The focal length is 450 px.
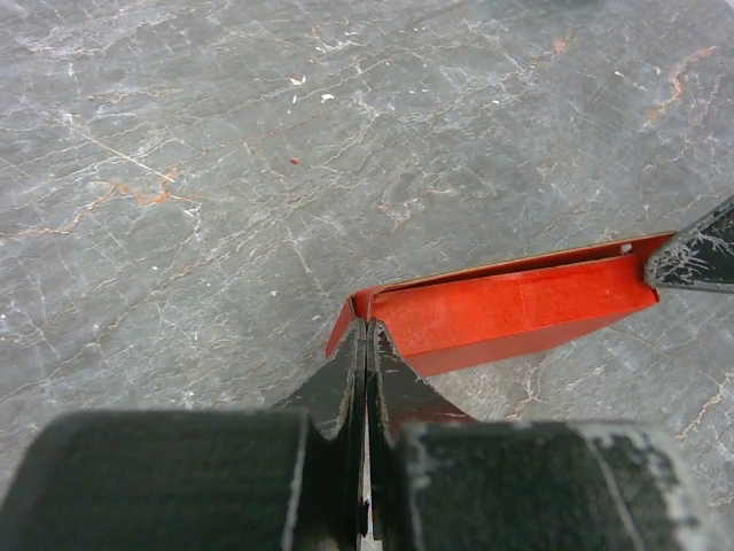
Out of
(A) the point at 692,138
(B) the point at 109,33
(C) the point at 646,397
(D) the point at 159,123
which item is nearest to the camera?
(C) the point at 646,397

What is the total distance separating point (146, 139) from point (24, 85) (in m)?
0.083

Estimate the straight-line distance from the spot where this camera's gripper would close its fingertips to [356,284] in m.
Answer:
0.103

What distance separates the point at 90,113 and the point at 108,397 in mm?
178

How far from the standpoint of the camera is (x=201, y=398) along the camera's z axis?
20.8 cm

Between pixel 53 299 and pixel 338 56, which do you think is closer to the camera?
pixel 53 299

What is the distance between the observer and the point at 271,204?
0.869ft

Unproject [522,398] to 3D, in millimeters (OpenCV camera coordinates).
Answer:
(78, 65, 237)

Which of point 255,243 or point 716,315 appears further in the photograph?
point 716,315

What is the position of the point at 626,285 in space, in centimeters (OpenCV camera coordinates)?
(10.2, 0.3, 18.0)

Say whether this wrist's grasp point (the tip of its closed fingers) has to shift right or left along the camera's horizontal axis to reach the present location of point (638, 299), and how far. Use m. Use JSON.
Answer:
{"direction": "right", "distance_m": 0.108}

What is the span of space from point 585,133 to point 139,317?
0.334 meters

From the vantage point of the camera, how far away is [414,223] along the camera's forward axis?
0.910 feet

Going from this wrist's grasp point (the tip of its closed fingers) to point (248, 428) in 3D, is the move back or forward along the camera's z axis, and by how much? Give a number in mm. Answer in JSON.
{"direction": "back", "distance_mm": 116}

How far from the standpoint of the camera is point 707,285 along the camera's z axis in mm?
162

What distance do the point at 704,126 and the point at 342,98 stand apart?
12.31 inches

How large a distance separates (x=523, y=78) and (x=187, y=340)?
0.323 meters

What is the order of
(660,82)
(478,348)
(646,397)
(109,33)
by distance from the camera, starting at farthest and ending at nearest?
1. (660,82)
2. (109,33)
3. (646,397)
4. (478,348)

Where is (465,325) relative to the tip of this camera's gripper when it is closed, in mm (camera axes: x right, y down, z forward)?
(35, -2, 14)

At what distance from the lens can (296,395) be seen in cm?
8.9

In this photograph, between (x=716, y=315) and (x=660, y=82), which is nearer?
(x=716, y=315)

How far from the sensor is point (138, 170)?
0.260m

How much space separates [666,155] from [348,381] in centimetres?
37.1

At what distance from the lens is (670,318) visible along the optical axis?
0.915 feet

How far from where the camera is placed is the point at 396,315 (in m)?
0.158

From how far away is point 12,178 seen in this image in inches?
9.56

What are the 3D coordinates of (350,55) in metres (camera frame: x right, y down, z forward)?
(-0.018, -0.168, 0.340)
